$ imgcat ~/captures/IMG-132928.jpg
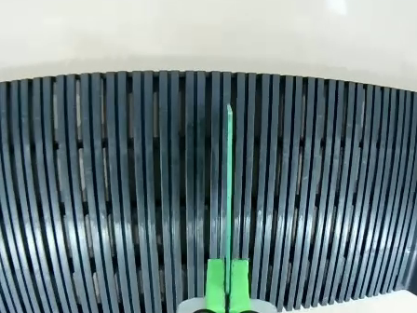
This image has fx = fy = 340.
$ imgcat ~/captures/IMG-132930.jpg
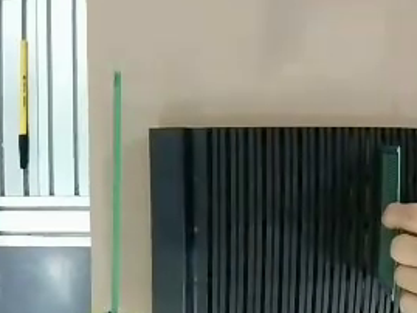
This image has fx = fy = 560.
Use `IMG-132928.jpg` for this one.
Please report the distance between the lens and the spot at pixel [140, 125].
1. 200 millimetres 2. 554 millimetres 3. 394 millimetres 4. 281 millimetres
1.
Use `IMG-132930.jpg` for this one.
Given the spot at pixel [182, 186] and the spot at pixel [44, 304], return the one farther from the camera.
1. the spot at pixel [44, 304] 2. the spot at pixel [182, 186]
1.
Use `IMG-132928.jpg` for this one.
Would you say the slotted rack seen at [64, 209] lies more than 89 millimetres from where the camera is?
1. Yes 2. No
1.
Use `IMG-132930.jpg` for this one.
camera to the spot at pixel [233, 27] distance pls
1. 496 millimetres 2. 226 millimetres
1.
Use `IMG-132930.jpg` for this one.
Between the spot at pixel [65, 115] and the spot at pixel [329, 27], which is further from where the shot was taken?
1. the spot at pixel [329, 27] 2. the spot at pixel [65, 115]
2.
